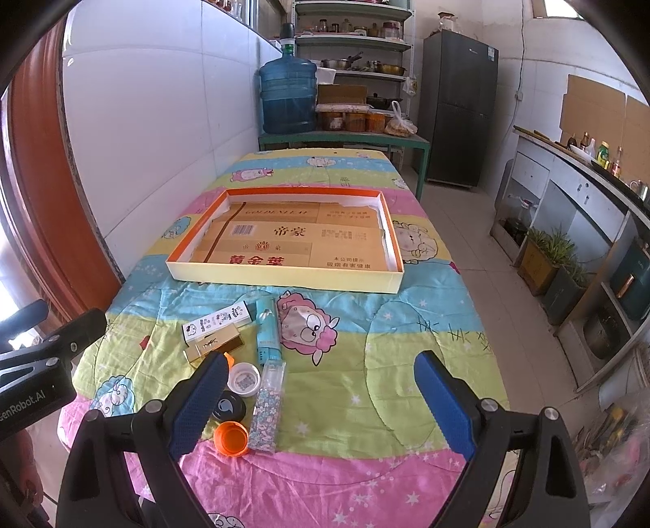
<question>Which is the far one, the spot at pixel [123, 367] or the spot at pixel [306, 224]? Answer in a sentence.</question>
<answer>I'd go with the spot at pixel [306, 224].</answer>
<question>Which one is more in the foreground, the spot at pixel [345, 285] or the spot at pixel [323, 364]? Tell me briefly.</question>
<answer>The spot at pixel [323, 364].</answer>
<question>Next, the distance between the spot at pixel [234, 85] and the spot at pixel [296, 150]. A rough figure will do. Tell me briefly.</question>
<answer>About 350 mm.</answer>
